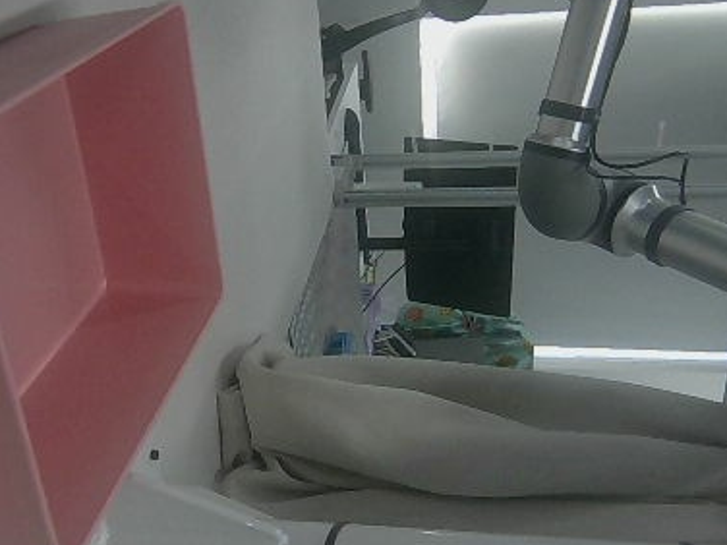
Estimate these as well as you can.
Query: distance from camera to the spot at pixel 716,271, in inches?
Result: 48.8 in
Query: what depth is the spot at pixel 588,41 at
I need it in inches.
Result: 49.8 in
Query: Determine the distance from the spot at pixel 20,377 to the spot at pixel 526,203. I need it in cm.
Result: 91.4 cm
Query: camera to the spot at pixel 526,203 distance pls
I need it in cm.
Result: 135.4 cm
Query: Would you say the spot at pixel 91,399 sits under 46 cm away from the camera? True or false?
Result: false
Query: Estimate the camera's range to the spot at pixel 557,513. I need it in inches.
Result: 40.6 in
